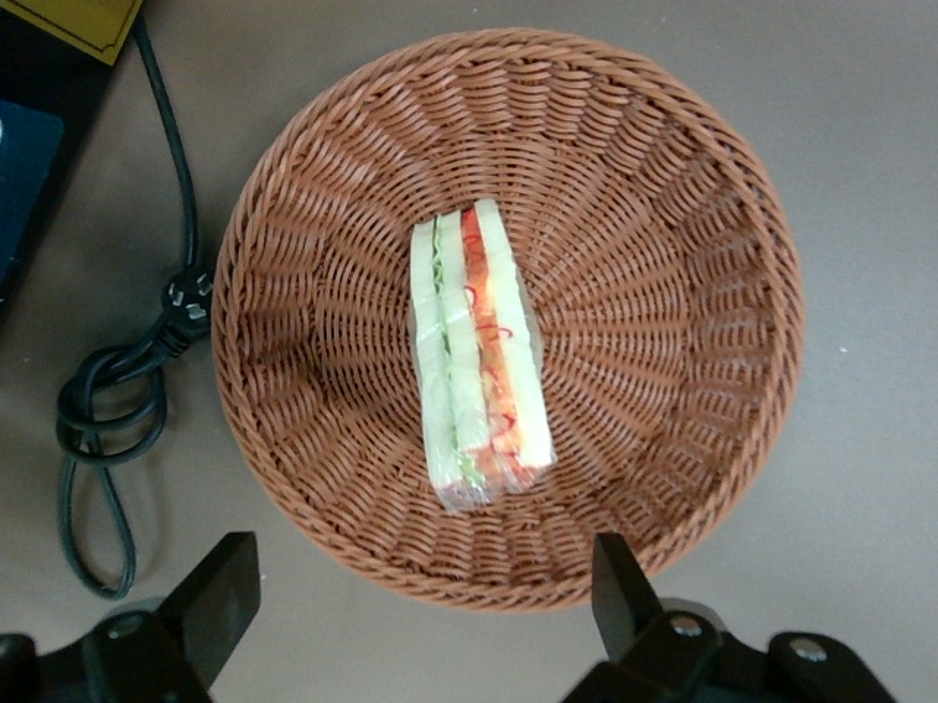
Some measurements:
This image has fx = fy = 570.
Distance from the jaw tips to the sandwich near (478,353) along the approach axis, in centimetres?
~8.4 centimetres
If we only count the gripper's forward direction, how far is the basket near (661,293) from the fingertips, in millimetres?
~160 millimetres
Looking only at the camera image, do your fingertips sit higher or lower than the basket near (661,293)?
lower
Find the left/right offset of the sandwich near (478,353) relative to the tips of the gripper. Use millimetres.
right: 15 millimetres
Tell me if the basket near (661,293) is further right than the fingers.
yep
